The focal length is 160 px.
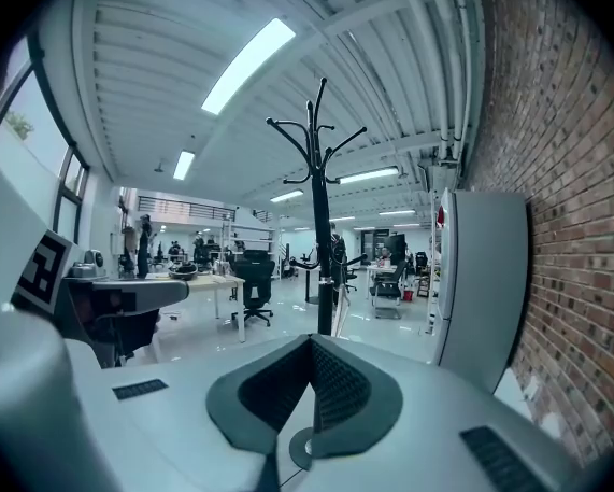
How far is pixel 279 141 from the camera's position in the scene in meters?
2.450

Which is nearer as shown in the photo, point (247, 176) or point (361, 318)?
point (361, 318)

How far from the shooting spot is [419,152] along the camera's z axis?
2405 millimetres

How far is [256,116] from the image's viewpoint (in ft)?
6.137

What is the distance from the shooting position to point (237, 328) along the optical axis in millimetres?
2008

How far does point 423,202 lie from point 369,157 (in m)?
2.955

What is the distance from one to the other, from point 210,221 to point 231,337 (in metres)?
3.998

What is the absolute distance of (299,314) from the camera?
104.74 inches

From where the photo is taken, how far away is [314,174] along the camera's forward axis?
1.802ft

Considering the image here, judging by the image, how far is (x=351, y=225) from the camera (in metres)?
4.890

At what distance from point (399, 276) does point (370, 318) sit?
867 millimetres

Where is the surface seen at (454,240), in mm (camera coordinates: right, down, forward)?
(914, -40, 796)

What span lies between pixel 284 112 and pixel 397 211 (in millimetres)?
3940

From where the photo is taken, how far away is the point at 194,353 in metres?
1.316

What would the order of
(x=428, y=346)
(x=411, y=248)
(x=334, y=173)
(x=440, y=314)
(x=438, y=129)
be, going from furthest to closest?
(x=411, y=248), (x=334, y=173), (x=438, y=129), (x=428, y=346), (x=440, y=314)

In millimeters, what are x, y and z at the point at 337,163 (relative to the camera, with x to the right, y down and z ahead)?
(566, -1589, 2892)

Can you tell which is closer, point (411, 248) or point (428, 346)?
point (428, 346)

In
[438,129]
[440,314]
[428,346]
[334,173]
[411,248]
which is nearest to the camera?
[440,314]

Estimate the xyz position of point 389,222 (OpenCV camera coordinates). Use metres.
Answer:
(2.478, -0.722, 4.517)

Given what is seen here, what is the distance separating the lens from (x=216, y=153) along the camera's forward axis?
2588 millimetres

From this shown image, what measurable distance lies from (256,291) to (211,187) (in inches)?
137.57

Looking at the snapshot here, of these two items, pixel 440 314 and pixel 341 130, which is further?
pixel 341 130

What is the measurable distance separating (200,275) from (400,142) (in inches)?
137.36
